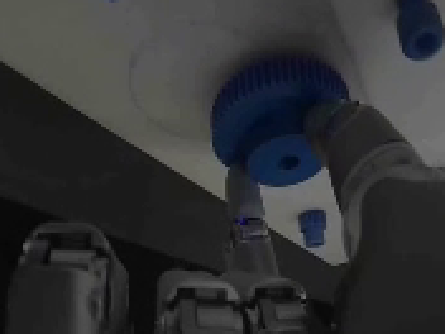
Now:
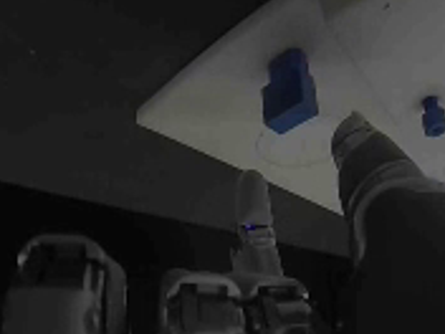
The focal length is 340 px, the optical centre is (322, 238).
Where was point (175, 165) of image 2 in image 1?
[37, 125]
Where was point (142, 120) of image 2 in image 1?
out of view
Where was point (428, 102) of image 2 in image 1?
out of view
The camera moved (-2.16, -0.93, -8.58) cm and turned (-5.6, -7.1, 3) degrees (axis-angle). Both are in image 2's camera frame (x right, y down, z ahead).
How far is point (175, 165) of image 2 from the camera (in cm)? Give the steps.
Same point in image 1: (37, 125)
Lens distortion: too large to triangulate
Depth by eye ≈ 22.6 cm
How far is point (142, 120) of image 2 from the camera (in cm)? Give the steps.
Same point in image 1: out of view, so can't triangulate
Depth by eye ≈ 16.2 cm
